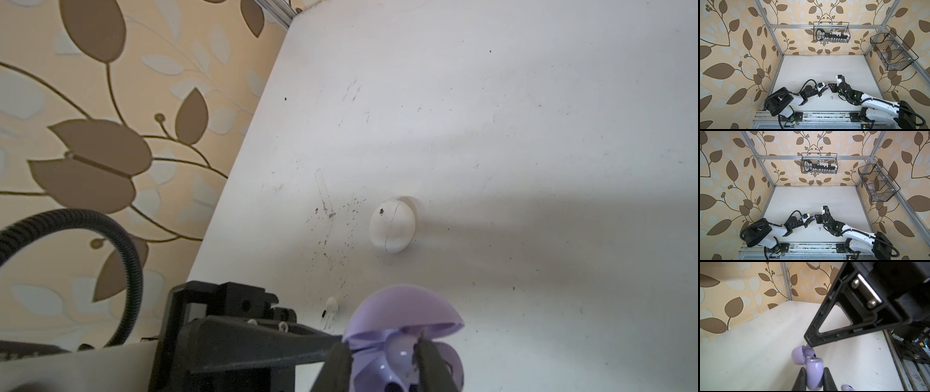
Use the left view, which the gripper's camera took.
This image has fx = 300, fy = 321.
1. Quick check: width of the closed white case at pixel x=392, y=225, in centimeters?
Something like 4.6 cm.
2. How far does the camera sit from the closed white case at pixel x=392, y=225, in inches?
It's 11.3 in away.
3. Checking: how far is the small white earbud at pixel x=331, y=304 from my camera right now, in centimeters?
It's about 31.4 cm away.
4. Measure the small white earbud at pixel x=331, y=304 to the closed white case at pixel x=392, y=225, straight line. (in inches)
roughly 4.1 in
